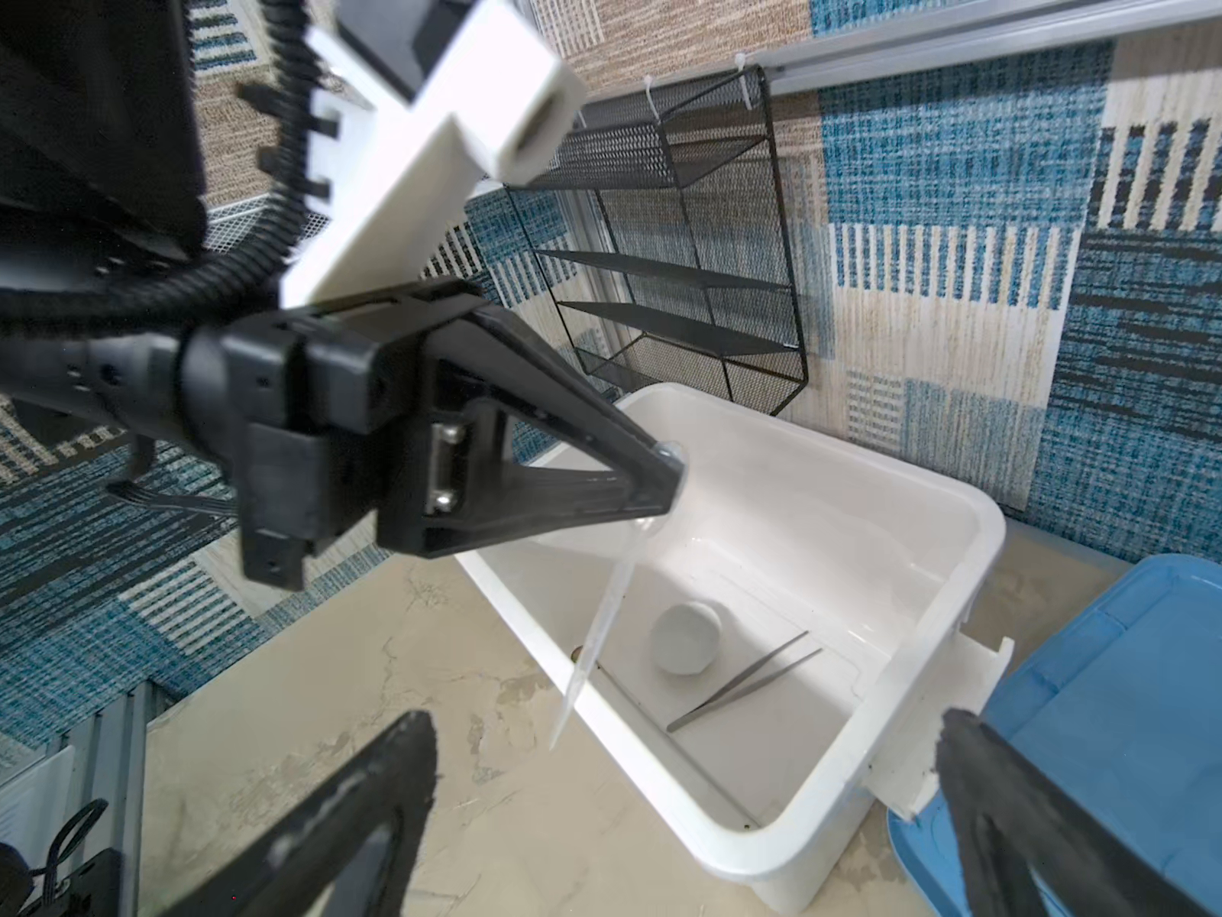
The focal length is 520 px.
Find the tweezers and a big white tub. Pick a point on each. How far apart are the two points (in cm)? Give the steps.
Tweezers: at (723, 695), depth ≈ 42.4 cm
Big white tub: at (815, 536), depth ≈ 41.1 cm
Difference in the image plane ≈ 14.3 cm
Depth difference = 42.4 - 41.1 = 1.3 cm
Straight-line distance = sqrt(difference in the image plane^2 + depth difference^2) = sqrt(14.3^2 + 1.3^2) = 14.4 cm
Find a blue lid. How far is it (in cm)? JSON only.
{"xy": [1156, 708], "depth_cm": 34.5}
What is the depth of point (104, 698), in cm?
58.9
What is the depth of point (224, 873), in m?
0.061
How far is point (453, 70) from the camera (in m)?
0.115
